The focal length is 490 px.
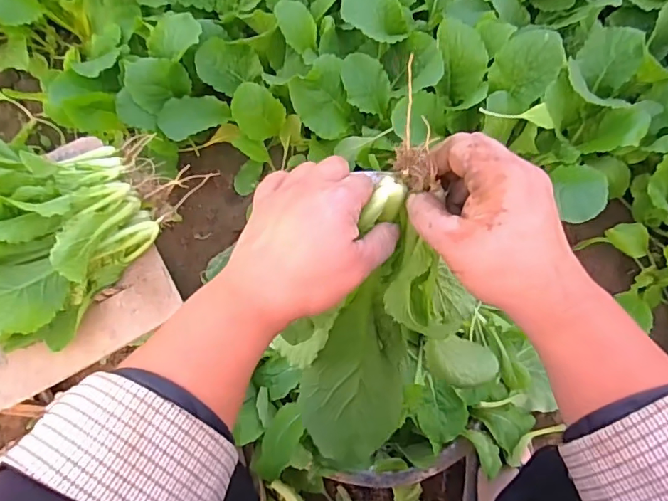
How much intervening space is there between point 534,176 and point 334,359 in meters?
0.220

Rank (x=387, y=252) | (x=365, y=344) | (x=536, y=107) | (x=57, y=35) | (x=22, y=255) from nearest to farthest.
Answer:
(x=387, y=252) → (x=365, y=344) → (x=22, y=255) → (x=536, y=107) → (x=57, y=35)

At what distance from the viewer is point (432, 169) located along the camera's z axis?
30.3 centimetres

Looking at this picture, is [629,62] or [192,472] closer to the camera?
[192,472]

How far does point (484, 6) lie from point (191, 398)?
838 mm

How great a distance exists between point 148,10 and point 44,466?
865 mm

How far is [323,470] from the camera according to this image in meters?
0.559

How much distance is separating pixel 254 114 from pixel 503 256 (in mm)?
576

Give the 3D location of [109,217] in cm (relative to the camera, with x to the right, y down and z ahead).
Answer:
(-24.5, -3.6, 53.4)

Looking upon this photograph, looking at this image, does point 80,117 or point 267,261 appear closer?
point 267,261

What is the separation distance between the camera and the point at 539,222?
26.5cm

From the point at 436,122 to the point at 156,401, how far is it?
65.0cm

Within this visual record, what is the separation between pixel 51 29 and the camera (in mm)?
932

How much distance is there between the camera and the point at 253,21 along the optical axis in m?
0.808

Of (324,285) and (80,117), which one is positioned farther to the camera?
(80,117)

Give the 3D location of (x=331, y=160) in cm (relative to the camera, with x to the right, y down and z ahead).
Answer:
(-0.1, -5.9, 32.2)

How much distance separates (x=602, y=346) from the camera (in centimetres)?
25.4

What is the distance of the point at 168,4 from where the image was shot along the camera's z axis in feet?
2.778

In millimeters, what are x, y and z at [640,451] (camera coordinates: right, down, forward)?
(149, 98, 239)

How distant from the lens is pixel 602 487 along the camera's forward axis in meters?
0.252

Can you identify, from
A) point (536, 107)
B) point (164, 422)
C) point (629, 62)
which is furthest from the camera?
point (629, 62)

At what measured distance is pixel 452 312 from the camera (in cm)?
39.2

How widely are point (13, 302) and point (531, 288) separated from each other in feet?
1.521
